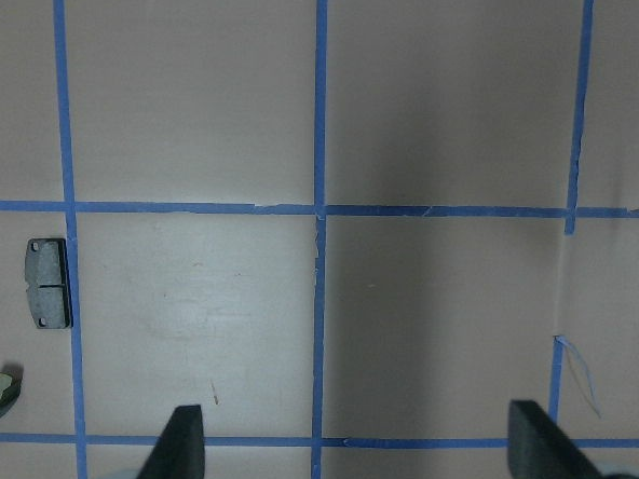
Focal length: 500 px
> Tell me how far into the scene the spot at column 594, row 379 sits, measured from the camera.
Approx. 511mm.
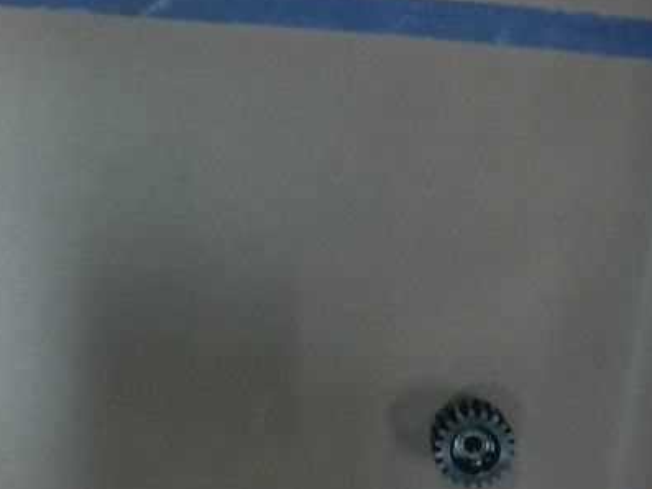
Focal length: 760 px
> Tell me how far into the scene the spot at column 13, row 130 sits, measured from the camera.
Approx. 202mm.
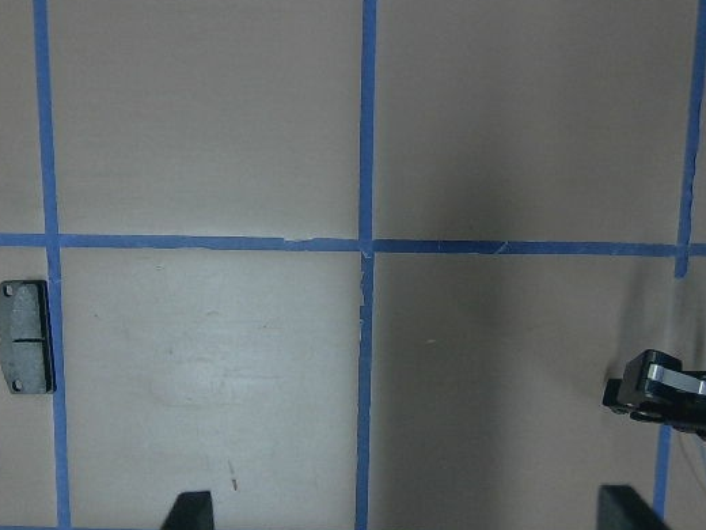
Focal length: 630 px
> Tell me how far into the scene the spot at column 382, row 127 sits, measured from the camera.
Approx. 472mm.
